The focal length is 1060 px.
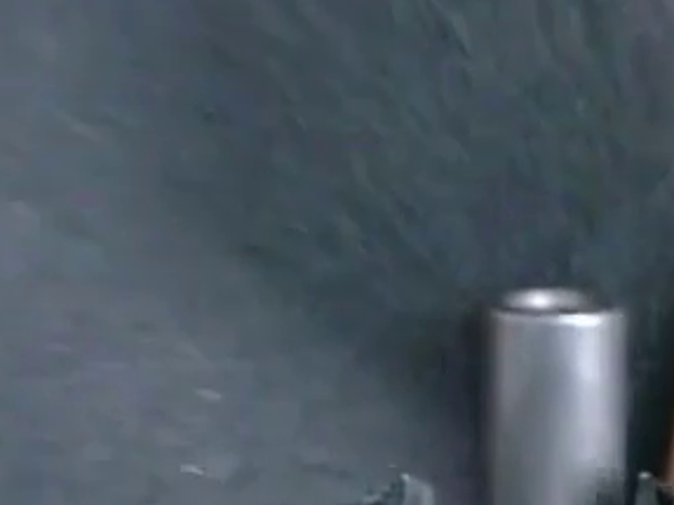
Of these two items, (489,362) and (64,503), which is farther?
(64,503)

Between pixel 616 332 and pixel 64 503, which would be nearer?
pixel 616 332

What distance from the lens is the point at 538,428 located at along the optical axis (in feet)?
0.402

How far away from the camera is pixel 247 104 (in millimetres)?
144

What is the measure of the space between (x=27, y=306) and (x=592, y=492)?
0.081 m

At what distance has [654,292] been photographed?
0.135 metres

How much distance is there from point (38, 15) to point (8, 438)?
0.058 meters

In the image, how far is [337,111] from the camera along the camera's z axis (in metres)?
0.141

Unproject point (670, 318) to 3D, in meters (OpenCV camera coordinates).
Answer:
(0.044, 0.008, 0.135)

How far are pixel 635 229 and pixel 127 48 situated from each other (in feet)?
0.228

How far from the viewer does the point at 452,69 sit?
0.451 ft

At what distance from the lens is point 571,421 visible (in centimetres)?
12.2

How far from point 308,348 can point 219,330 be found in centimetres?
1.2

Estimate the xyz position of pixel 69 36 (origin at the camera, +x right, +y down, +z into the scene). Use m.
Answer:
(-0.034, -0.027, 0.148)

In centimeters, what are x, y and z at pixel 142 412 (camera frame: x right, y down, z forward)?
(-2.7, 2.2, 15.2)

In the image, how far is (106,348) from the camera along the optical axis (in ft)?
0.498

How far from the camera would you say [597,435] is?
0.124 meters

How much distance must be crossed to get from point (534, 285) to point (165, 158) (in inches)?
2.02

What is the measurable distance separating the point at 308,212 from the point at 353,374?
0.023 m

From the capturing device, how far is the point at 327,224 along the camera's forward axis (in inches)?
5.63

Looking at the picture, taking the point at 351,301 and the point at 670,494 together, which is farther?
the point at 351,301
